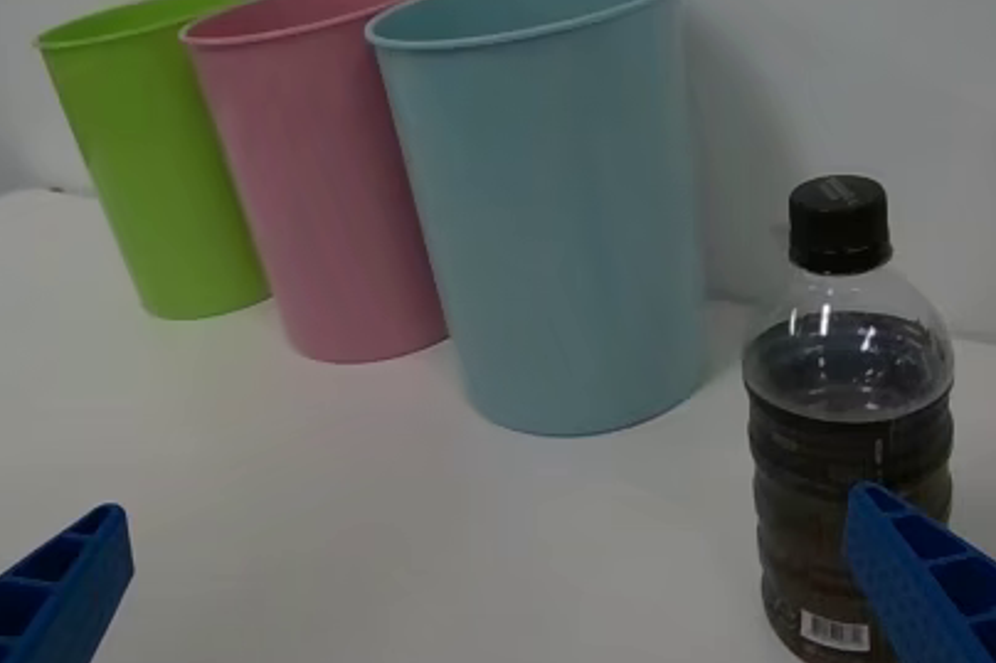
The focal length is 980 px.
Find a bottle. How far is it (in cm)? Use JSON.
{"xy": [849, 439], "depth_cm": 30.3}
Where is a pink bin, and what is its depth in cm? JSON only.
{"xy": [321, 171], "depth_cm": 56.2}
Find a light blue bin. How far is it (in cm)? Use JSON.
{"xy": [553, 195], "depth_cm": 45.5}
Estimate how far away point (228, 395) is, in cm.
62.3
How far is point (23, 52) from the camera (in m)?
1.005
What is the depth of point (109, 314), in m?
0.774
